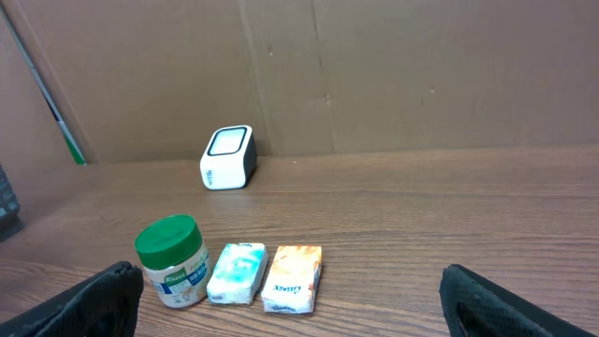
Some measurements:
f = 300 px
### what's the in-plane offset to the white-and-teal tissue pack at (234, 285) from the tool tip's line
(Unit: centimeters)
left 6.8, down 17.7

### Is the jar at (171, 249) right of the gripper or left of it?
left

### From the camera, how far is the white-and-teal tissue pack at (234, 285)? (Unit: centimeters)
32.3

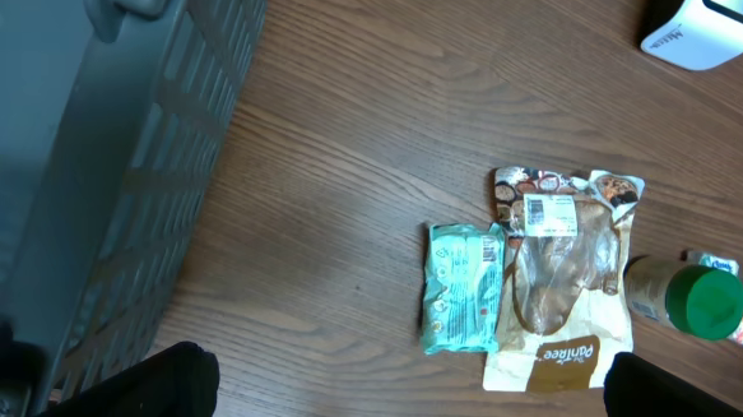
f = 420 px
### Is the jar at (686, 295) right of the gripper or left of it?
right

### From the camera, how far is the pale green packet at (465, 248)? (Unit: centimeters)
38.2

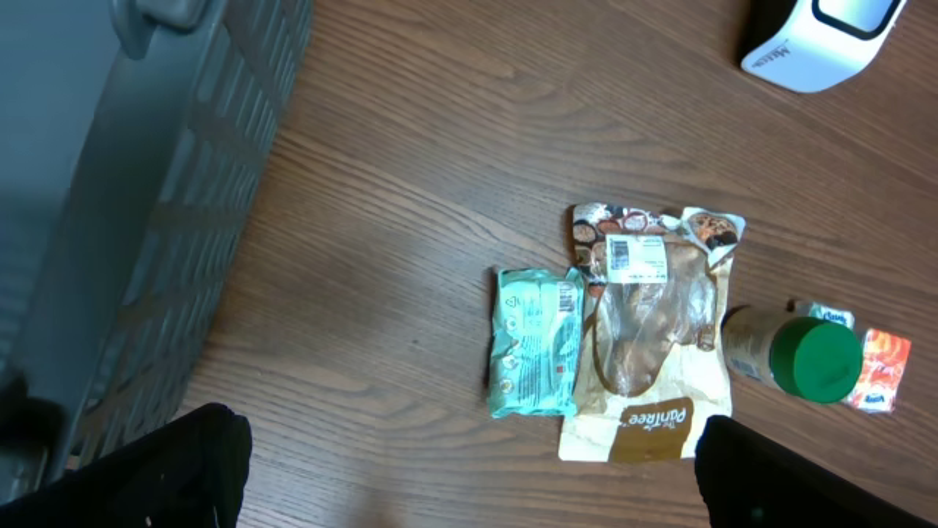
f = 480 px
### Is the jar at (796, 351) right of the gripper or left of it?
right

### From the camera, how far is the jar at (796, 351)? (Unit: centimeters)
36.3

